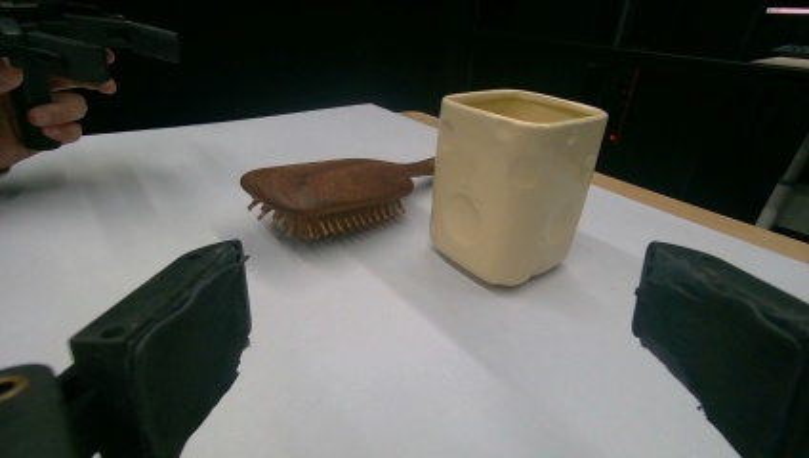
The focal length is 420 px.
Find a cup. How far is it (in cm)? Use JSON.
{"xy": [521, 138], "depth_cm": 21.6}
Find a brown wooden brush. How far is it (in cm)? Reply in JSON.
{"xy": [327, 197], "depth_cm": 28.0}
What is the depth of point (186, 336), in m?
0.067
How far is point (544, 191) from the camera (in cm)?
23.4
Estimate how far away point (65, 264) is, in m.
0.274
